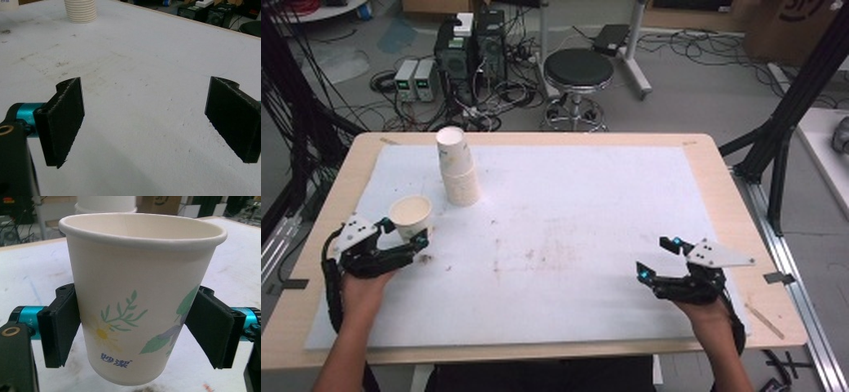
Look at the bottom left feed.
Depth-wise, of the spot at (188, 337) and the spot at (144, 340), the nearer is the spot at (144, 340).
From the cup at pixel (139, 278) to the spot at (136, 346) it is 33 millimetres.
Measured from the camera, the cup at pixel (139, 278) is 60 millimetres away.
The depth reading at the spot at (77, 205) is 193 millimetres.
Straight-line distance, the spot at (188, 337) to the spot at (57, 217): 1861 millimetres.
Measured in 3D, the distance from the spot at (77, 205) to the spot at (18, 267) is 155 millimetres.
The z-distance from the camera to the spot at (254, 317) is 80 millimetres.
